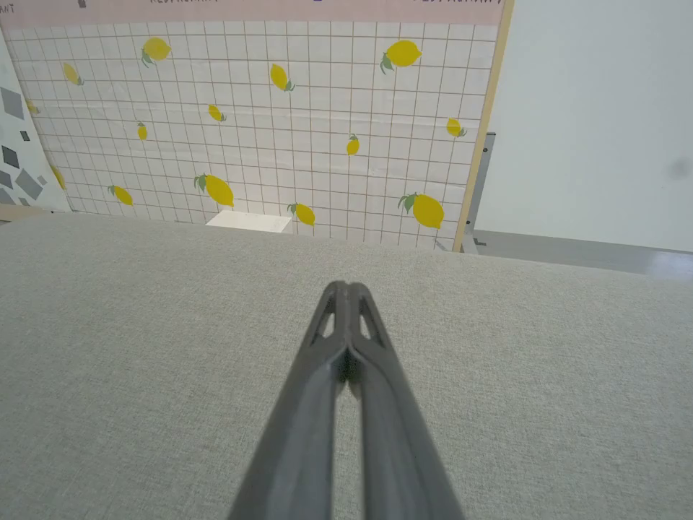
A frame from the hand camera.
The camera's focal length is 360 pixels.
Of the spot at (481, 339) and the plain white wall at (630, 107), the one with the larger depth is the plain white wall at (630, 107).
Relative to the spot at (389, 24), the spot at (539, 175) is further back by 0.257 meters.
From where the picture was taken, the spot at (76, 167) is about 1.062 meters away.
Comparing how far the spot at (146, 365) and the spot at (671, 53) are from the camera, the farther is the spot at (671, 53).
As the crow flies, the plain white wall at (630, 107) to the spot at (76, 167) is 1.550 meters.
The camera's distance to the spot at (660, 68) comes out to 0.815 meters.
